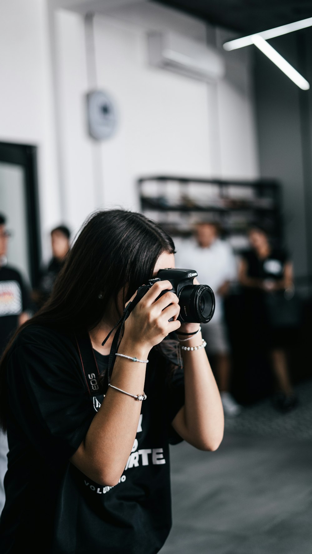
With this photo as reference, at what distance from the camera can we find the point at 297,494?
2.51m

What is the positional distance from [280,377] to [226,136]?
3422 millimetres

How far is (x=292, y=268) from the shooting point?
673 cm

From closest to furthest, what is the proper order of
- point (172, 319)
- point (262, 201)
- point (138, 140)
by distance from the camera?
point (172, 319) < point (138, 140) < point (262, 201)

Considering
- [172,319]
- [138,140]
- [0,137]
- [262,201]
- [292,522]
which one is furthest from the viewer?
[262,201]

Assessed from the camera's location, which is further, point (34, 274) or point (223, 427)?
point (34, 274)

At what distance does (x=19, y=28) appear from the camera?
158 inches

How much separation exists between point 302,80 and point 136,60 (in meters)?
1.53

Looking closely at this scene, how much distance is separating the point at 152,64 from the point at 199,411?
4281 mm

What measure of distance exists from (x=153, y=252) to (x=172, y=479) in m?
2.12

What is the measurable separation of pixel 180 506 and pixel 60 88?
10.5ft

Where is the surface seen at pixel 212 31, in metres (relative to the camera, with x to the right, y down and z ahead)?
(0.61, -2.66, 5.98)

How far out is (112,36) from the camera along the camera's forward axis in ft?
16.0

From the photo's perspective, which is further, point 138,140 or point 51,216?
point 138,140

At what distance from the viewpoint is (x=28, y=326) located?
3.08 ft

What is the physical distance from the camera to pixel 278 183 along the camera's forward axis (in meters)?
6.88

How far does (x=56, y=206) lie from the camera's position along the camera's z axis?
4355mm

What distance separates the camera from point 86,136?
14.9 ft

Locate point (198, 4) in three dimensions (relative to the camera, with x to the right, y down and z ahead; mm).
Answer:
(397, -2566, 5184)

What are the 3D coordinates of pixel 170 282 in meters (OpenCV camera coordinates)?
(0.02, 0.01, 0.93)

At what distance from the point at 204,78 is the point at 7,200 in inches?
92.0

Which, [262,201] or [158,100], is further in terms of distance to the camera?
[262,201]

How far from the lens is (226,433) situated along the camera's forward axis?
3475 mm
